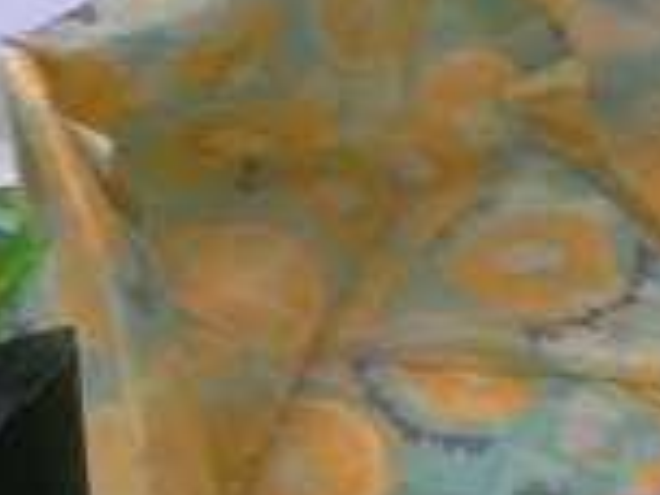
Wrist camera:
I want to know how far point column 518, row 423 is from point column 366, row 115. Measure in centimetres. Around 9.1 centimeters.
Can you tell how far point column 518, row 423 is from the camera? Measure in centimetres. Close to 24.7 centimeters.
From the camera's point of view, which is nearer: point column 644, row 171 or point column 19, row 132? Point column 19, row 132 is nearer the lens.
From where this photo was taken, how far away is point column 597, row 306? Measure in centimetres. I'd say 26.2 centimeters.
Depth ordering question: point column 371, row 458 in front of point column 297, row 2 relative to the camera? nope
